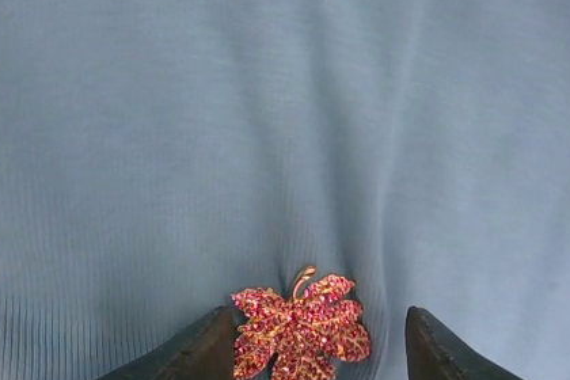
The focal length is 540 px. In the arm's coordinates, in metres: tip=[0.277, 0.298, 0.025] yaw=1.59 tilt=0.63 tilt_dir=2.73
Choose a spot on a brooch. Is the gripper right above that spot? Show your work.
Brooch: at (300, 339)
Going straight down, the gripper lands at: (313, 310)
Error right in the picture ≈ -0.004 m
Error up in the picture ≈ -0.009 m
Picture right, in the arm's axes = (cos(yaw), sin(yaw)) = (cos(1.59), sin(1.59)) = (-0.019, 1.000)
Picture up, in the arm's axes = (-sin(yaw), cos(yaw)) = (-1.000, -0.019)
Move = error right * picture right + error up * picture up = -0.004 * (-0.019, 1.000) + (-0.009) * (-1.000, -0.019) = (0.009, -0.004) m
Target = tip + move = (0.277, 0.298) + (0.009, -0.004) = (0.286, 0.294) m
Length of the move = sqrt(0.009^2 + (-0.004)^2) = 0.010 m
Lined up (within 0.02 m)? 0.010 < 0.02, so yes
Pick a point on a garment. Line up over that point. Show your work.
Garment: at (463, 106)
Going straight down, the gripper lands at: (313, 310)
Error right in the picture ≈ 0.045 m
Error up in the picture ≈ 0.056 m
Picture right, in the arm's axes = (cos(yaw), sin(yaw)) = (cos(1.59), sin(1.59)) = (-0.019, 1.000)
Picture up, in the arm's axes = (-sin(yaw), cos(yaw)) = (-1.000, -0.019)
Move = error right * picture right + error up * picture up = 0.045 * (-0.019, 1.000) + 0.056 * (-1.000, -0.019) = (-0.057, 0.044) m
Target = tip + move = (0.277, 0.298) + (-0.057, 0.044) = (0.220, 0.342) m
Length of the move = sqrt((-0.057)^2 + 0.044^2) = 0.072 m
Lined up already (within 0.02 m)? 0.072 >= 0.02, so no
